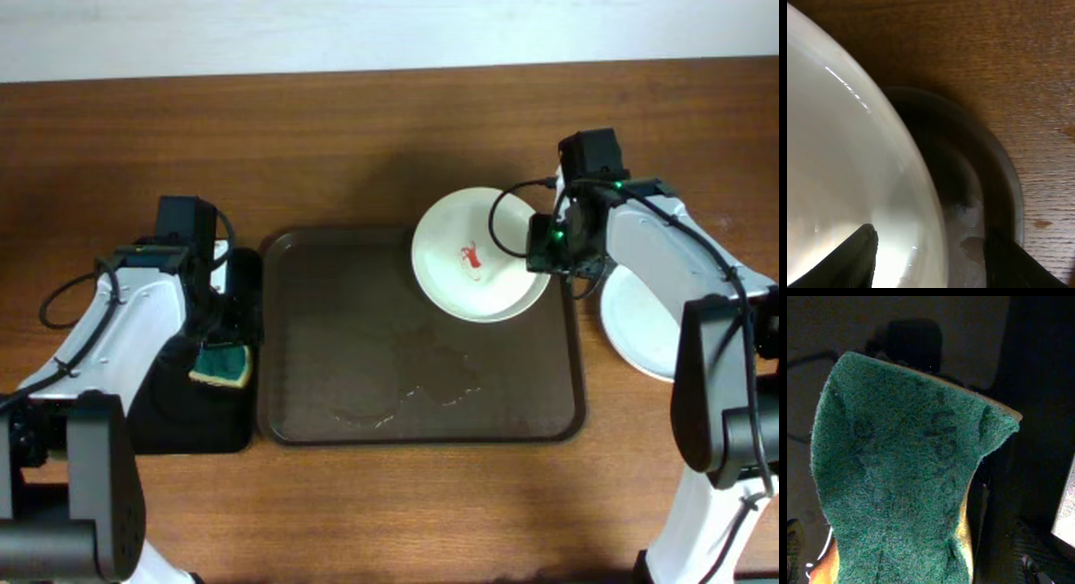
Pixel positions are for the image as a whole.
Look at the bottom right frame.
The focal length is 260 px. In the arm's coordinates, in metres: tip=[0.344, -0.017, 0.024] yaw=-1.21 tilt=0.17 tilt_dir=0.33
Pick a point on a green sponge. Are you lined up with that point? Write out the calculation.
Green sponge: pixel (900, 472)
Where the gripper would land: (907, 530)
Gap right in the picture ~ -0.002 m
Gap up in the picture ~ 0.022 m
Picture right, in the arm's axes = (cos(yaw), sin(yaw)) = (cos(-1.21), sin(-1.21)) = (0.353, -0.936)
Picture up, in the arm's axes = (-sin(yaw), cos(yaw)) = (0.936, 0.353)
Move = gap right * picture right + gap up * picture up = -0.002 * (0.353, -0.936) + 0.022 * (0.936, 0.353) = (0.020, 0.010) m
New position = tip + move = (0.344, -0.017) + (0.020, 0.010) = (0.364, -0.007) m
Length of the move = sqrt(0.020**2 + 0.010**2) = 0.022 m
Lined up (within 0.02 m)? 0.022 >= 0.02, so no
